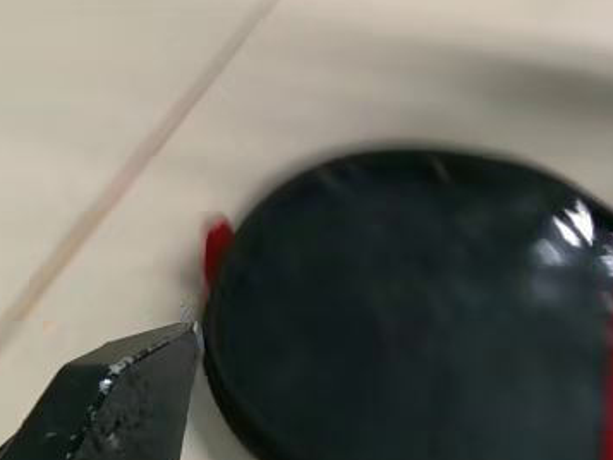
Could you check if the spot at (155, 450) is closer to the camera than 10 cm? Yes or no?
Yes.

Tell me: the spot at (267, 76) or the spot at (272, 253), which is nearer the camera?
spot at (272, 253)

what depth is the spot at (33, 318) at
Use centimetres. Leave out the unit.
25.1

